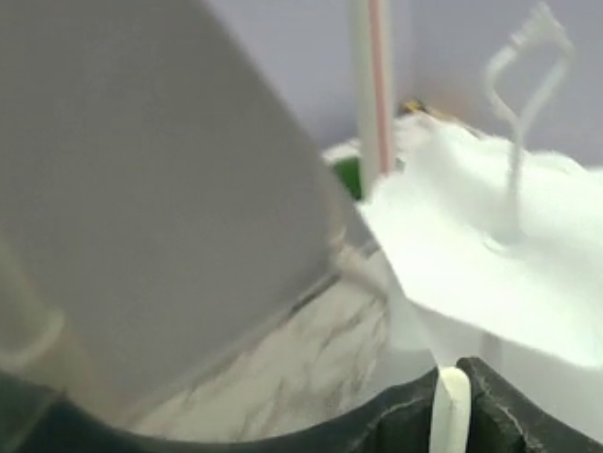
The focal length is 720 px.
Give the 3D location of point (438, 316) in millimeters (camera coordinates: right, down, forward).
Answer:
(60, 39, 310)

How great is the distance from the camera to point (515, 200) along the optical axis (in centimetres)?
35.1

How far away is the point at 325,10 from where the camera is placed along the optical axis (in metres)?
0.90

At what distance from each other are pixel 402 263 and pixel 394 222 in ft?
0.12

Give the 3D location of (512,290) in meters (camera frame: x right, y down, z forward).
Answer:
(0.096, 0.029, 0.320)

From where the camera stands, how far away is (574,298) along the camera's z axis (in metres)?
0.31

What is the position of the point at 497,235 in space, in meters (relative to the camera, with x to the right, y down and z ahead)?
(0.098, 0.005, 0.354)

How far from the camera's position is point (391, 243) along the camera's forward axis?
0.35 metres

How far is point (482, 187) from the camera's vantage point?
1.264 feet

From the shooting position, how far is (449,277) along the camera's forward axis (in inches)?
12.87

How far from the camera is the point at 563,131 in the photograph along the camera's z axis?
824mm

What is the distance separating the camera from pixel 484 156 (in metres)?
0.41

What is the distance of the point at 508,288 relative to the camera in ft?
1.05
